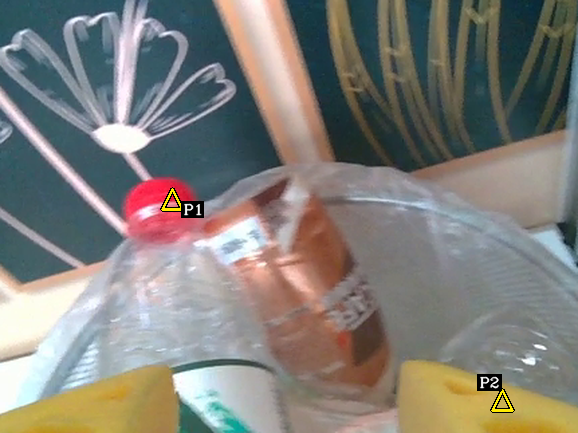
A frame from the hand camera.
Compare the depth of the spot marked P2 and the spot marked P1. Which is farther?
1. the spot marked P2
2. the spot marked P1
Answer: 2
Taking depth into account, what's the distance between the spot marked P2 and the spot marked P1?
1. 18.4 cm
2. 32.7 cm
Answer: 1
